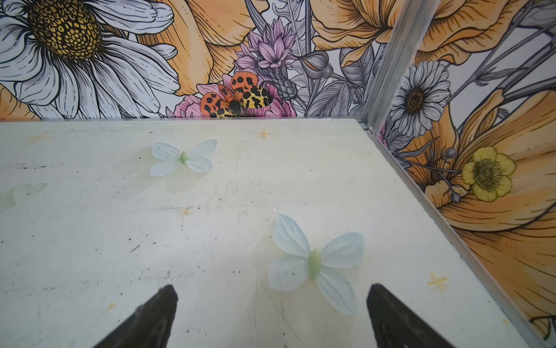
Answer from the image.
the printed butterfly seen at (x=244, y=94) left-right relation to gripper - Left.
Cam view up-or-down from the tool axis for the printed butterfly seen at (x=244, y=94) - Up.
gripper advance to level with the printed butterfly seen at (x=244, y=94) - 376mm.
